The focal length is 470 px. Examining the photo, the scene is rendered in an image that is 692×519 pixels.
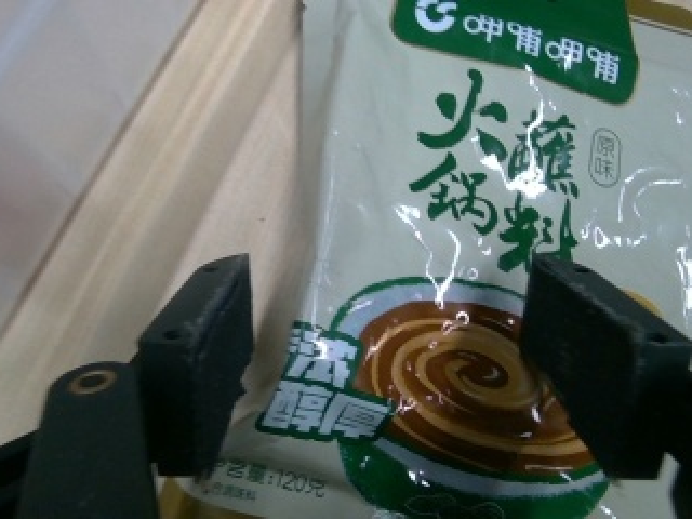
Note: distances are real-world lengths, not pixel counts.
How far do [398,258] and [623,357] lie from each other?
0.176 feet

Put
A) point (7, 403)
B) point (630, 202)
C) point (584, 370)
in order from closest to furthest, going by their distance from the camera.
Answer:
point (584, 370)
point (7, 403)
point (630, 202)

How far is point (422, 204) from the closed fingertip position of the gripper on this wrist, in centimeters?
2.3

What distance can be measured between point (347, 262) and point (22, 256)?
0.074 m

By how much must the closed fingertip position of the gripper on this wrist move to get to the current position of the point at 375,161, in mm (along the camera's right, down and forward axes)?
(-3, -32, 5)

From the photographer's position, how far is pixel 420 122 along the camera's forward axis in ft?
0.407

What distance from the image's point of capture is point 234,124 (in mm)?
131

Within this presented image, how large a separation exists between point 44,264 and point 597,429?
0.409 ft

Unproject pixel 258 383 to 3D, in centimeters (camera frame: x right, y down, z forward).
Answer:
(-2.0, 2.9, 10.8)

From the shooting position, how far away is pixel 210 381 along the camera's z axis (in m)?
0.070

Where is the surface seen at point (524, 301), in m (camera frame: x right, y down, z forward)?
(0.035, 0.008, 0.092)

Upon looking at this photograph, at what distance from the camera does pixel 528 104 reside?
129mm

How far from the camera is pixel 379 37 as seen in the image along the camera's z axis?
13.0 centimetres

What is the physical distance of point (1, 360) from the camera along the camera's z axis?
0.109 meters

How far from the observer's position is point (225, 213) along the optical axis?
0.123 metres

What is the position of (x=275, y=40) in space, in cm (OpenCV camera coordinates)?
(-2.1, -6.6, 14.0)

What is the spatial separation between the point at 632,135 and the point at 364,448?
0.115m

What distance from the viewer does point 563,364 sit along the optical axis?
8.0cm

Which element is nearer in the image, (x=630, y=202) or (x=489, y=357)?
(x=489, y=357)

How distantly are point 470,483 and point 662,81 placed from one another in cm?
13.4

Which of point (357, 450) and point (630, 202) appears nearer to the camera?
point (357, 450)

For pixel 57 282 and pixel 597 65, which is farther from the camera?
pixel 597 65

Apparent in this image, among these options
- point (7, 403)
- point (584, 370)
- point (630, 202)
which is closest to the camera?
point (584, 370)

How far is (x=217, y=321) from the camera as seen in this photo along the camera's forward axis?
0.237 ft

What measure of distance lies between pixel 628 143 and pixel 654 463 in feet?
0.317

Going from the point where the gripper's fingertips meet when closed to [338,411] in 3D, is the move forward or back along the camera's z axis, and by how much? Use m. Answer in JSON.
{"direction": "back", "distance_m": 0.026}

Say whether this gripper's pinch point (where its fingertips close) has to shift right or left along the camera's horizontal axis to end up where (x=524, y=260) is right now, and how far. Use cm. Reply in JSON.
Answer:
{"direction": "right", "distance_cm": 3.2}
